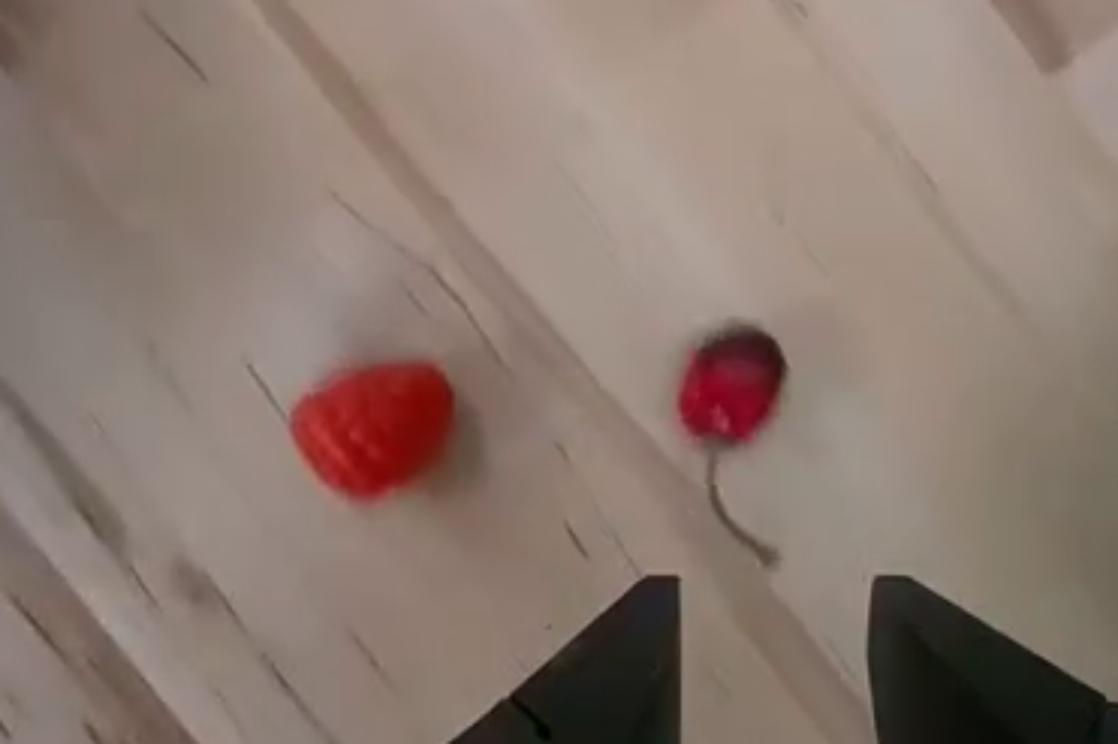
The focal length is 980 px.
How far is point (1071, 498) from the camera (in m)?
0.21
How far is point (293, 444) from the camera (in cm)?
17.8
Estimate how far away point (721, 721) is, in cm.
18.8
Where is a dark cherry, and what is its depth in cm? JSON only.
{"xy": [733, 384], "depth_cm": 18.0}
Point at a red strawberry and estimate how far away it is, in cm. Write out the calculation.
Position in the image: (375, 426)
Endpoints: (301, 456), (457, 399)
Span in pixels = sqrt((457 - 301)**2 + (456 - 399)**2) = 166 px
True span ~ 2.8 cm
Depth = focal length * true span / span in pixels = 980 * 2.8 / 166 = 16.5 cm
